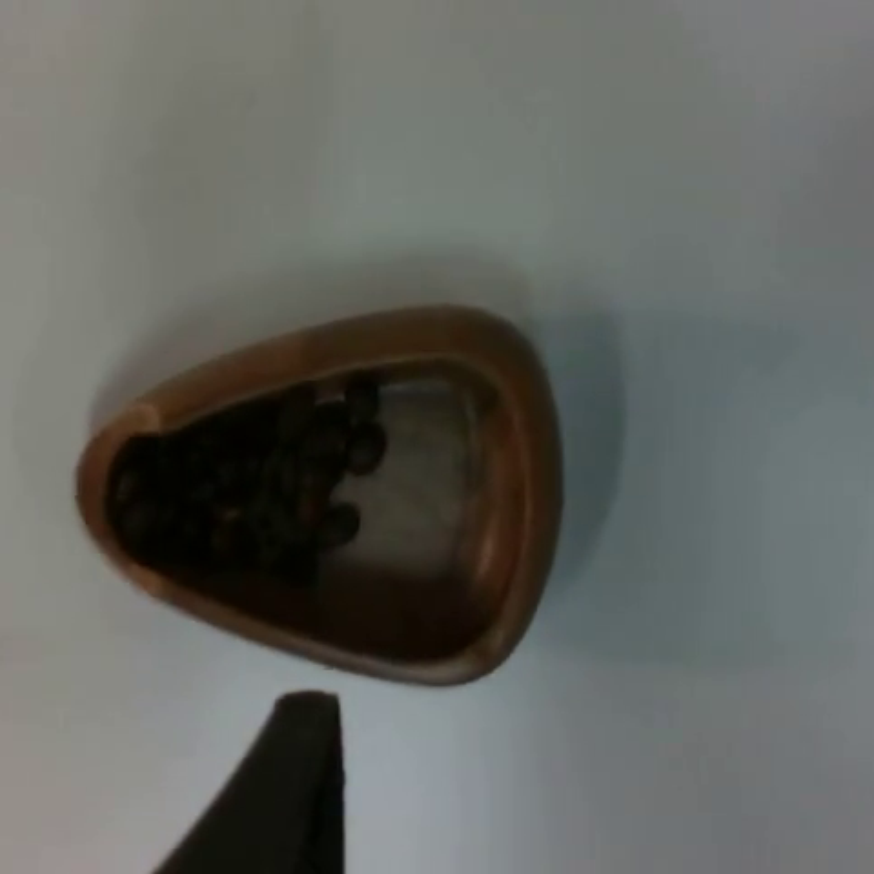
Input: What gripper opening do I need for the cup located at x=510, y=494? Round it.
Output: Roughly 7 cm
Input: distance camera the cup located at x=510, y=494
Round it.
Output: Roughly 22 cm
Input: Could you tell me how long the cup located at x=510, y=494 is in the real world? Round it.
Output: Roughly 10 cm
